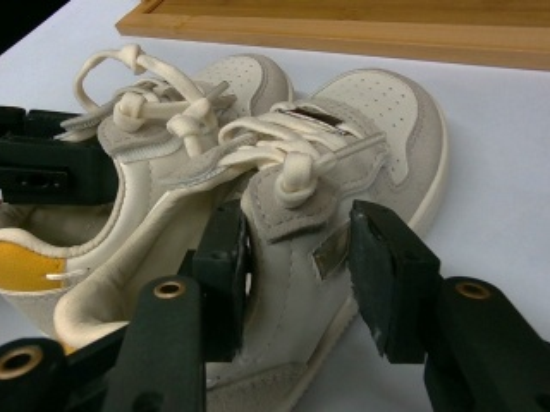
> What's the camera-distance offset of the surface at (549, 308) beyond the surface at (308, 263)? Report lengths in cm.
3.1 centimetres, approximately.
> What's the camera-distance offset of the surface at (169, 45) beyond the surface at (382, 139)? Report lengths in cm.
18.0 centimetres, approximately.
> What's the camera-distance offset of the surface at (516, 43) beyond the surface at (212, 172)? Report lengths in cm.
7.8 centimetres, approximately.
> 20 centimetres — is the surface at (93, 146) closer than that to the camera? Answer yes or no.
Yes.
